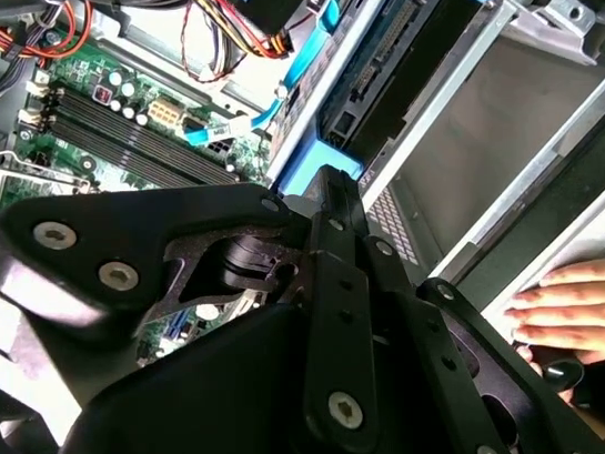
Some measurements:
Depth check: is pixel (x=340, y=62) in front of pixel (x=64, y=37) from the camera's point of view? Reply YES or NO. YES
Given 4 cm, is pixel (x=300, y=440) nearer the camera than that? Reply YES or NO. NO
What depth would a depth sensor at the camera report for pixel (x=351, y=417)? 6.4 cm
